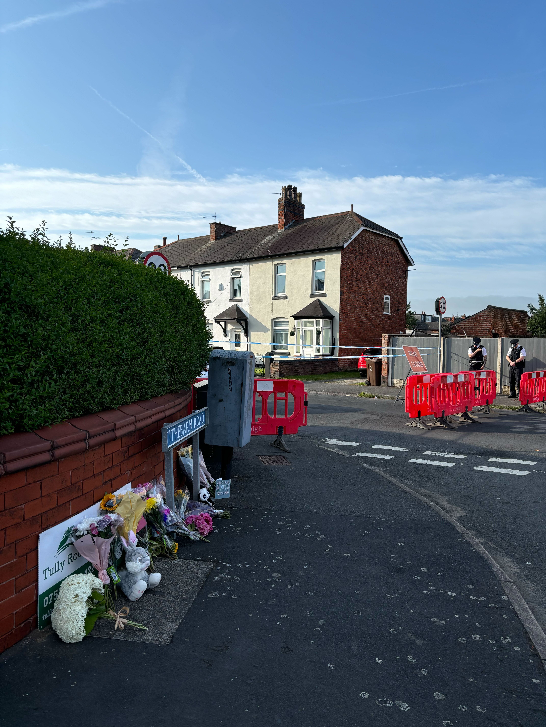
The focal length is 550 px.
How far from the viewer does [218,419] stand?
612 centimetres

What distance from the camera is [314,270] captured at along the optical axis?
98.1 ft

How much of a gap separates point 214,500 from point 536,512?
3.54 meters

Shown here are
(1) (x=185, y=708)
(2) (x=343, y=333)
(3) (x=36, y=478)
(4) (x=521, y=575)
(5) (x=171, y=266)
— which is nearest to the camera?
(1) (x=185, y=708)

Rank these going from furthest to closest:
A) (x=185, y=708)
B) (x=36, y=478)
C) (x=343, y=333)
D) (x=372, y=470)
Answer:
(x=343, y=333) → (x=372, y=470) → (x=36, y=478) → (x=185, y=708)

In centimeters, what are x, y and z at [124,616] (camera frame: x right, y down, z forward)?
(-94, 161, 348)

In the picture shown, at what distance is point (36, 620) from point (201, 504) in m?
2.34

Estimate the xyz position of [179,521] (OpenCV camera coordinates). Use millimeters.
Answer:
(-829, 1401, 4836)

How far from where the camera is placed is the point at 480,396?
1341cm

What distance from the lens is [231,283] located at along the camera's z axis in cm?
3459

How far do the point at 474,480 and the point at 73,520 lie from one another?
5.62 meters

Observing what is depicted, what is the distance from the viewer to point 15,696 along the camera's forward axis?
2.68 meters

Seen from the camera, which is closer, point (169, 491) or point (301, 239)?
point (169, 491)

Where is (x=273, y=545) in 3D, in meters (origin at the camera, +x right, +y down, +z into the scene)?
(0.01, 1.59, 4.76)

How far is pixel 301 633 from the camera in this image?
11.1 ft

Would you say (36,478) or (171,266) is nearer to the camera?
(36,478)

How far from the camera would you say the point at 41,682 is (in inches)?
110

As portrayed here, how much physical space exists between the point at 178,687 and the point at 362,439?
7.85 metres

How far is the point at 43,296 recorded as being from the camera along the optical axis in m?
3.51

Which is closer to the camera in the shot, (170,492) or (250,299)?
(170,492)

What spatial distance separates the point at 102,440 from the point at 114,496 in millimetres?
464

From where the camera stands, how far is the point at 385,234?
102 ft

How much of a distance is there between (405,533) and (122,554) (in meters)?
2.67
